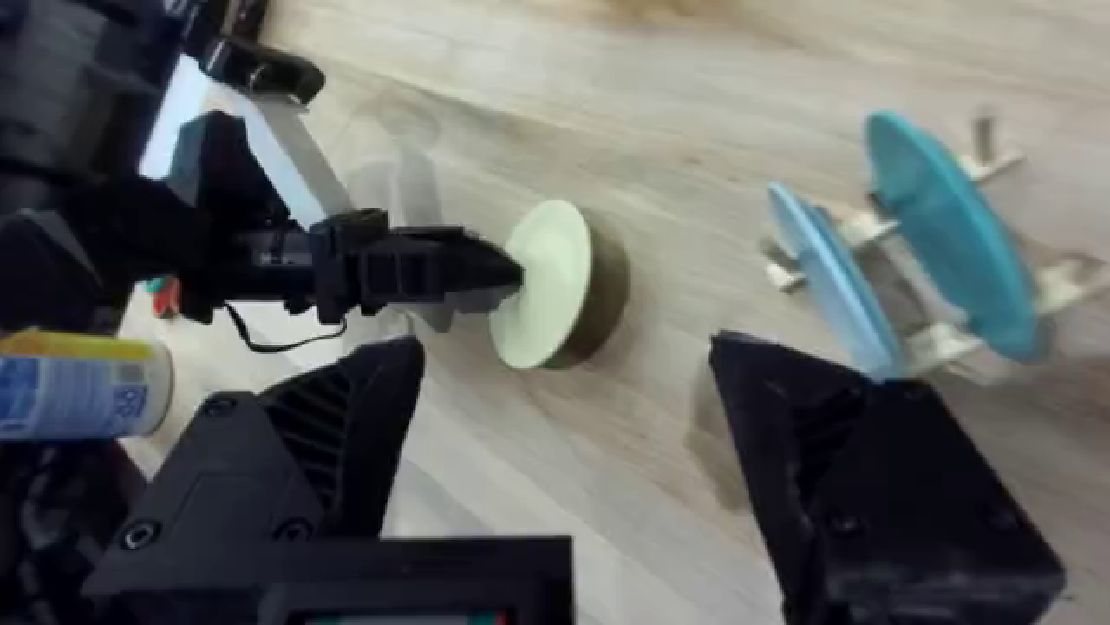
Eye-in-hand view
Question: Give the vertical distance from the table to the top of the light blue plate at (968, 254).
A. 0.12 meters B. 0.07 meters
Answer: A

